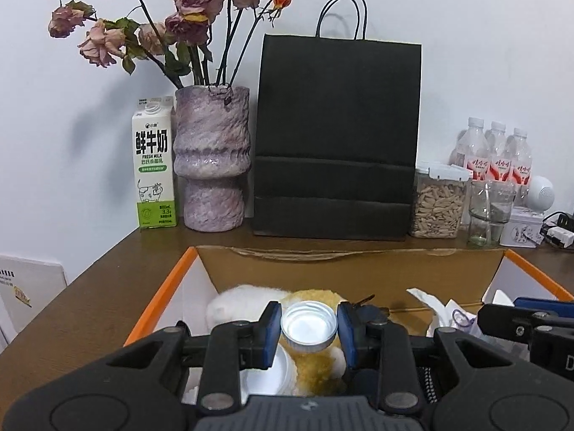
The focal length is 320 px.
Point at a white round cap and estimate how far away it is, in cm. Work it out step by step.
Location: (309, 325)
Endpoints: (309, 300), (309, 353)
Size in the image = 353 - 300 = 53 px
Physical size ≈ 2.5 cm
Distance = focal length * physical size / size in the image = 320 * 2.5 / 53 = 15.1 cm
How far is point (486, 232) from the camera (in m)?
0.496
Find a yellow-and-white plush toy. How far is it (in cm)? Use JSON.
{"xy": [309, 364], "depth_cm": 17.4}
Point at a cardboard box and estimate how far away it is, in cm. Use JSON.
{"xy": [177, 273], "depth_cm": 22.6}
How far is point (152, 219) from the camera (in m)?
0.518
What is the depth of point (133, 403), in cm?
5.2
